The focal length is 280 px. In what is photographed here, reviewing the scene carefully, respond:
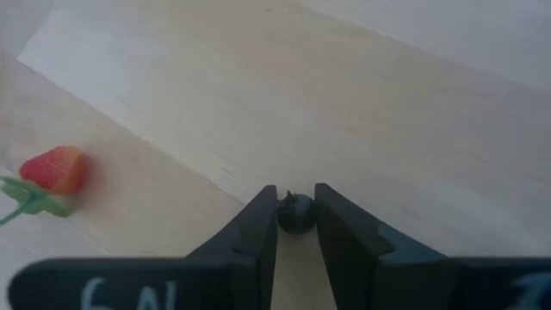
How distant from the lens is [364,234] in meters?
0.07

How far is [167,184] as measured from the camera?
11.2cm

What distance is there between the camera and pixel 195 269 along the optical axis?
3.4cm

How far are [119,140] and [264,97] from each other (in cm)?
6.7

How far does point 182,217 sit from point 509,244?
10.9 centimetres

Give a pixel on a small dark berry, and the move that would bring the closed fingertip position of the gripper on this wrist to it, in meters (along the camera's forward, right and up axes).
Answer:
[295, 213], offset (-0.015, -0.004, -0.001)

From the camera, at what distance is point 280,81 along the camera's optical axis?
112 millimetres

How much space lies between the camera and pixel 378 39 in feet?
0.36

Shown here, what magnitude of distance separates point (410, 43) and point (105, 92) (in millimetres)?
133

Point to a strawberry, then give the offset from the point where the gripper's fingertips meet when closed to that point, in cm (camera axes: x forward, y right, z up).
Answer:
[52, 170], offset (0.9, -10.4, 1.2)

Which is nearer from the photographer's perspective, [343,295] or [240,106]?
[343,295]

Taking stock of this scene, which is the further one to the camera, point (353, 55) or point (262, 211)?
point (353, 55)

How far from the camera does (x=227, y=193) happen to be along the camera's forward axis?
0.350 feet

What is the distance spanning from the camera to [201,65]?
0.400ft

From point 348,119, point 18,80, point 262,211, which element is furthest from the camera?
point 18,80

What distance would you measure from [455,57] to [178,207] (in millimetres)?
118

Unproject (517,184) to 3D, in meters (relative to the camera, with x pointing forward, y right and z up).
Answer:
(0.088, 0.077, -0.010)

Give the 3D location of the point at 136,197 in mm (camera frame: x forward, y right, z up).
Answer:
(115, -57, -18)

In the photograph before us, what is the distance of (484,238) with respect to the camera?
0.284 ft
